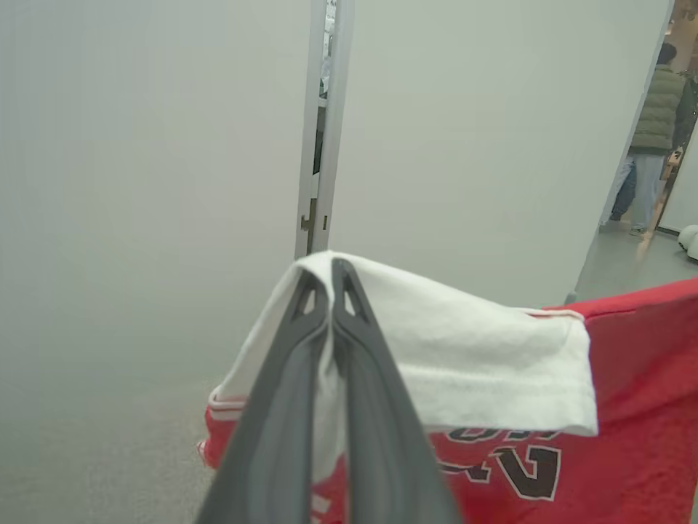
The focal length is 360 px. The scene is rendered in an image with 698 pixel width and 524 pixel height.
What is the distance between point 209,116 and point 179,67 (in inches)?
3.70

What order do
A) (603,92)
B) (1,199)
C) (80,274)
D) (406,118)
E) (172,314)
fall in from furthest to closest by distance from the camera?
(603,92) > (406,118) > (172,314) > (80,274) > (1,199)

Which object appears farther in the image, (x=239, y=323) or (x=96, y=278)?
(x=239, y=323)

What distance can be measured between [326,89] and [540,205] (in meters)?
0.772

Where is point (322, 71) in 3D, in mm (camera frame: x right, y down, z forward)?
(-53, -390, 707)

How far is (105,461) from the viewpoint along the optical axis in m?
0.346

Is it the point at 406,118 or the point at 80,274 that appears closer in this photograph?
the point at 80,274

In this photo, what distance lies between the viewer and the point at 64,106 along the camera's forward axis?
0.530 meters

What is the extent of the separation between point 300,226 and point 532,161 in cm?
71.2

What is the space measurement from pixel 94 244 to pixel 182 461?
473 mm

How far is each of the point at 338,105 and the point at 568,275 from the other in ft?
3.497

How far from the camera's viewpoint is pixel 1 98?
1.593 ft

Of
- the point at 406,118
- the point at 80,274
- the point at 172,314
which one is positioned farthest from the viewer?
the point at 406,118

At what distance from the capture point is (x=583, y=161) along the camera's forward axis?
1146 mm

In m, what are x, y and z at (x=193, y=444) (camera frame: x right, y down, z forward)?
(-0.173, 0.203, 0.382)

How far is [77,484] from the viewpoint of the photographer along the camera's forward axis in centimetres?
31.9

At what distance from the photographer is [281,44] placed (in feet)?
2.137

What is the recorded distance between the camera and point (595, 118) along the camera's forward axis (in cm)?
110.1

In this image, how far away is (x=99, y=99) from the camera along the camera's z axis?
1.804 feet

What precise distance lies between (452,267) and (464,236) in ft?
0.320

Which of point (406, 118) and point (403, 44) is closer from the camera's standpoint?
point (403, 44)

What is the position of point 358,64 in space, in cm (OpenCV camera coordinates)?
(2.0, -41.5, 72.9)

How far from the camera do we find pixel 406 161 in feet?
2.840
